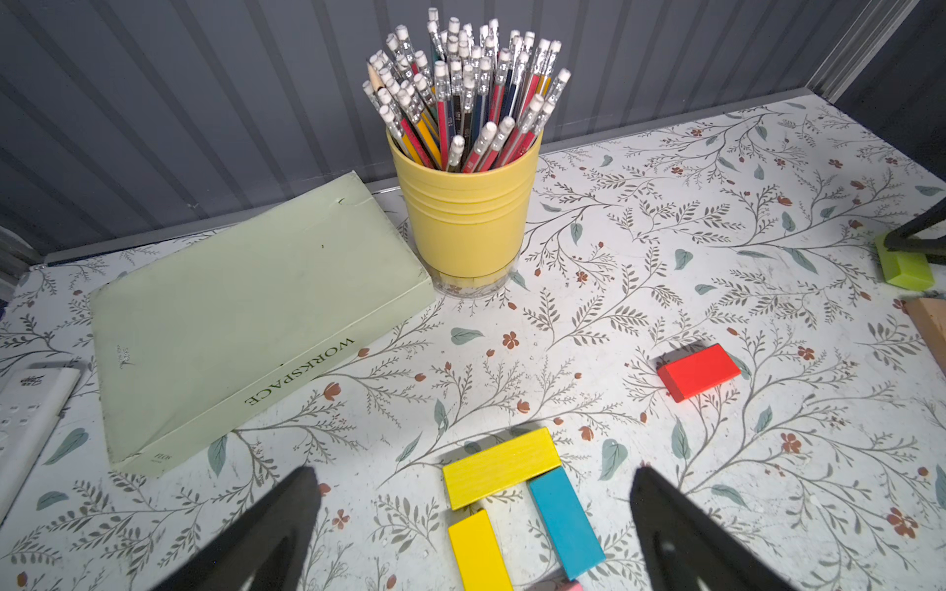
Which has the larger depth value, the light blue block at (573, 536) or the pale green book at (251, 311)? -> pale green book
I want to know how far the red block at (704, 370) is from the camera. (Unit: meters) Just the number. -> 0.290
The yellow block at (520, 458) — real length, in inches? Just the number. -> 3.5
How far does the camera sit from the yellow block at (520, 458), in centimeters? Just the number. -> 26.0
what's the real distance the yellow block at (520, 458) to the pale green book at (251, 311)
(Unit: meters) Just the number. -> 0.264
